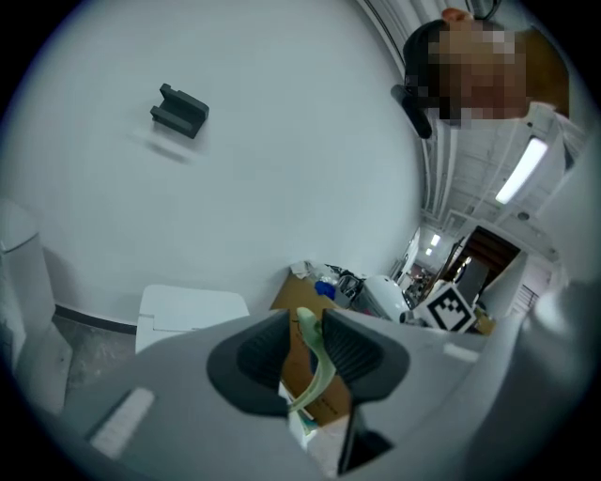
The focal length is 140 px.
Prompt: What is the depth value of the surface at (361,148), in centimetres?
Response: 83.6 centimetres

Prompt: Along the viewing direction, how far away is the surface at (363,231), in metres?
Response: 1.326 metres

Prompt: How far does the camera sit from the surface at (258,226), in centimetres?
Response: 65.7 centimetres

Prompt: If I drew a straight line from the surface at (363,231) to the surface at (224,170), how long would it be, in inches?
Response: 49.3 inches

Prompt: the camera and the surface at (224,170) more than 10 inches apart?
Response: Yes

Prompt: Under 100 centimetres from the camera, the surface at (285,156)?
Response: Yes

